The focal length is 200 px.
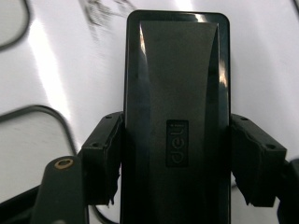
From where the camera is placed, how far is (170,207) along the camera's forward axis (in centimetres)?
7.7

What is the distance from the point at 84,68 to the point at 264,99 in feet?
0.363

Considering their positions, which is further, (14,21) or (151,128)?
(14,21)

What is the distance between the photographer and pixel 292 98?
124 mm

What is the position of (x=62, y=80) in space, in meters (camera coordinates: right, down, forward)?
(-0.051, -0.019, 0.119)

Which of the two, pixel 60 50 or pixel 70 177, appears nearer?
pixel 70 177

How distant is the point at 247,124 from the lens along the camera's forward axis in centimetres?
7.9

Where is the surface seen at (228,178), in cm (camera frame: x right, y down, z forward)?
(3.1, 2.6, 7.8)

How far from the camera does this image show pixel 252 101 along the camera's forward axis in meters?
0.123

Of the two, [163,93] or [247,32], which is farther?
[247,32]

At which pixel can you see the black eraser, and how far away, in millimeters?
(176, 116), 80 millimeters

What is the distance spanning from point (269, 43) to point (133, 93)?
0.100 metres

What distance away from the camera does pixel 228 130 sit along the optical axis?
0.080m

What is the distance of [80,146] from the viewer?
0.381ft

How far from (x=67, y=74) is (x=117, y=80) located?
0.029 meters

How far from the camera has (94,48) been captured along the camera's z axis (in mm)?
121

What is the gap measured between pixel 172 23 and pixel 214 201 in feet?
0.236

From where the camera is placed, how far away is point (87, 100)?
11.9 cm
